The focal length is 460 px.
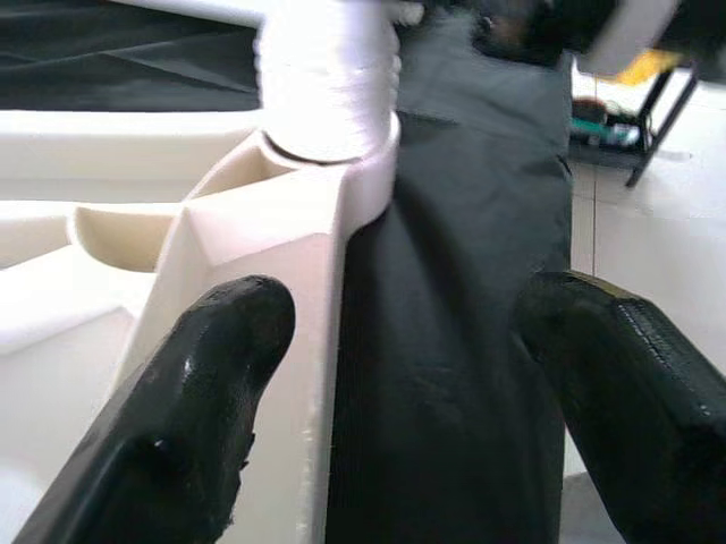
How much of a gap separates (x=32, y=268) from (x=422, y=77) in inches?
10.54

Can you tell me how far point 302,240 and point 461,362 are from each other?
9.0 cm

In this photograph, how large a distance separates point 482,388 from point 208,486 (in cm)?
14.2

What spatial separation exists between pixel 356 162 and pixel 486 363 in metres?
0.107

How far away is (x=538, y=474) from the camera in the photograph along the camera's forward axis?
166mm

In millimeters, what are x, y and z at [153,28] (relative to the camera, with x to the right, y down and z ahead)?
(-175, -201, 378)

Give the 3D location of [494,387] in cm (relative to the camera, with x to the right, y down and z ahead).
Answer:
(5.2, 4.6, 18.5)

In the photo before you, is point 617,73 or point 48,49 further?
point 48,49

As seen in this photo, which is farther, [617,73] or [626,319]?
[617,73]

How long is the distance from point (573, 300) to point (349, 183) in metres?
0.151

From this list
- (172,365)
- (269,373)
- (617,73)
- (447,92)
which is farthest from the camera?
(447,92)

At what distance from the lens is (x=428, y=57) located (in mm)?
349

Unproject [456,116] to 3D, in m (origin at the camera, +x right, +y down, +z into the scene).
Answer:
(0.060, -0.102, 0.302)

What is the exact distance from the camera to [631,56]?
4.69 inches

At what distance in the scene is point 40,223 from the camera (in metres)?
0.195

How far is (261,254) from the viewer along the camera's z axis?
214 millimetres

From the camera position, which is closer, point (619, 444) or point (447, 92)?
point (619, 444)

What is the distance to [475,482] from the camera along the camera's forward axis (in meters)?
0.163

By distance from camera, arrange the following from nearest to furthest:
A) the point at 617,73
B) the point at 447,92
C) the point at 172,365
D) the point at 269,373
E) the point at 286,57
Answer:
the point at 172,365, the point at 269,373, the point at 617,73, the point at 286,57, the point at 447,92

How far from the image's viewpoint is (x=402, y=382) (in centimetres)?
18.7

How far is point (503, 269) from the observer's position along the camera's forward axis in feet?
0.735

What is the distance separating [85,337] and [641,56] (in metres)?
0.222

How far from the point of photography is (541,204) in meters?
0.253
